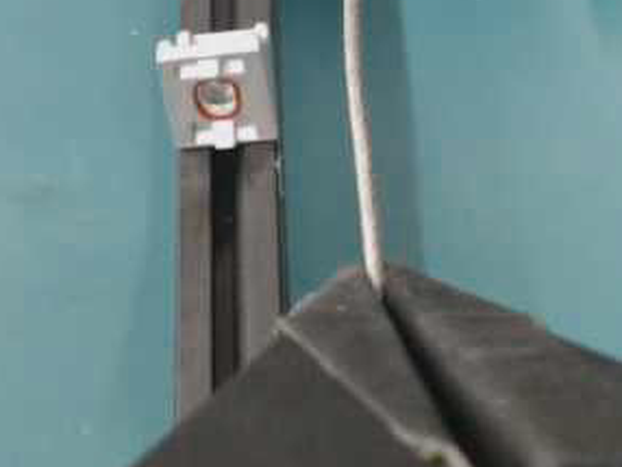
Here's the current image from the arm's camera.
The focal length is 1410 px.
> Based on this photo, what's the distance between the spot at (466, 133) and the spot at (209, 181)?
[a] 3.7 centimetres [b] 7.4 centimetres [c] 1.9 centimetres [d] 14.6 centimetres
b
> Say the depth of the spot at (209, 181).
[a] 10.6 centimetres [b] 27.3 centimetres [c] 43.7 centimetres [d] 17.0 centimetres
b
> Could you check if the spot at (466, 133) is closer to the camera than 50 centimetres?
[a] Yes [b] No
a
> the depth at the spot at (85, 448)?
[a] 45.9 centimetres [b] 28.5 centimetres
b
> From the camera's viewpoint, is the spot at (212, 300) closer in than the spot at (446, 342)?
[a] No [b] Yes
a
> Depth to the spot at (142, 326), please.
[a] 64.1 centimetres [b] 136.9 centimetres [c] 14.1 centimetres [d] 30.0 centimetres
d
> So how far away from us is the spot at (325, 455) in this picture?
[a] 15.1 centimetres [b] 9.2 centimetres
b
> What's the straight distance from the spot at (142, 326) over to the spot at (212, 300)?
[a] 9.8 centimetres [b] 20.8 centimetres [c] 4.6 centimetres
c
